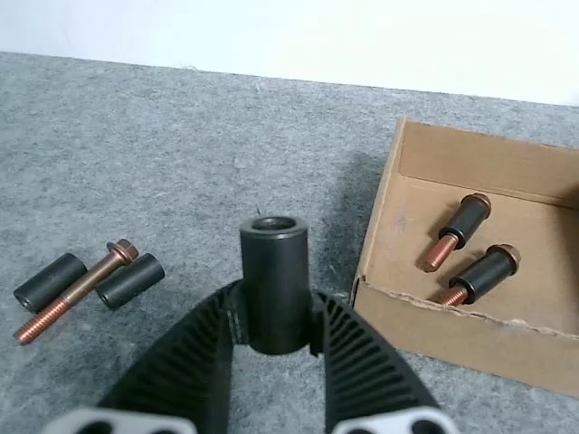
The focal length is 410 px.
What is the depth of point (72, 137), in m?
0.35
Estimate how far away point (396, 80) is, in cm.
42.5
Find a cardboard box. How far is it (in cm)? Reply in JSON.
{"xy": [452, 330], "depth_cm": 18.8}
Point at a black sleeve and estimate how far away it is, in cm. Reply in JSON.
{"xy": [273, 272], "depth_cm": 11.2}
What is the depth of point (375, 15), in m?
0.39
